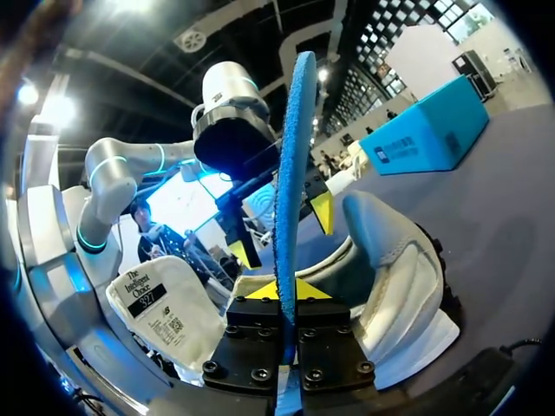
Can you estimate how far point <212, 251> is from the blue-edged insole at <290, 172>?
3.715 m
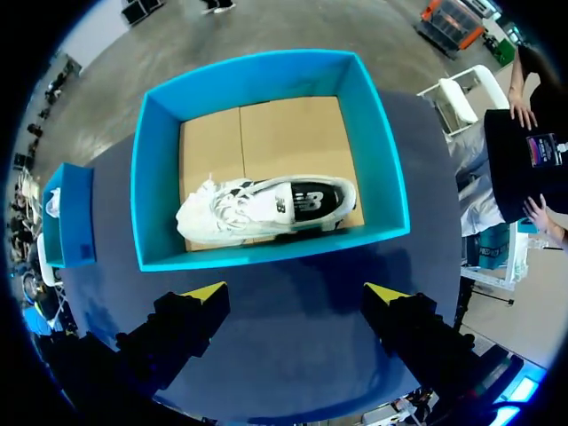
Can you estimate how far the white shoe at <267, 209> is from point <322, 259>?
0.163 m
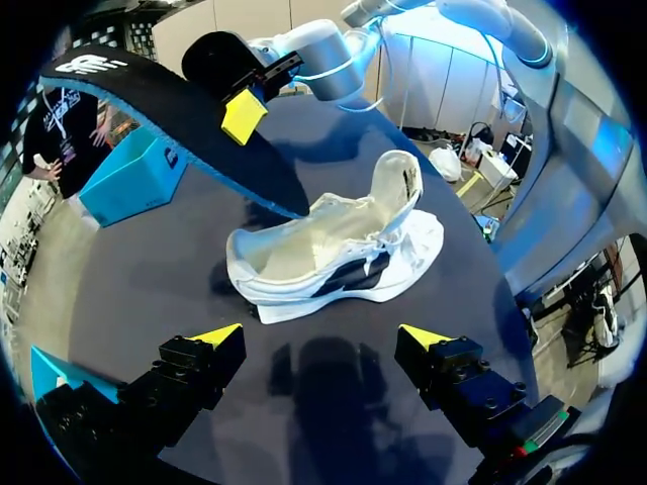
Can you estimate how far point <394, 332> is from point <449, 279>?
0.124 m
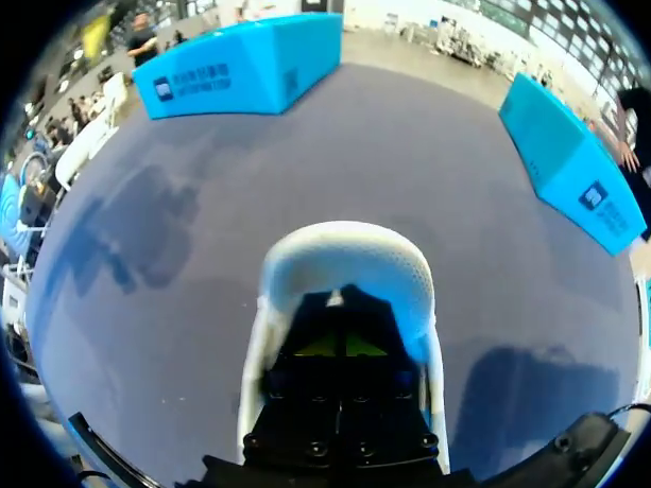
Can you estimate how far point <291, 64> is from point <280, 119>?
0.089 m
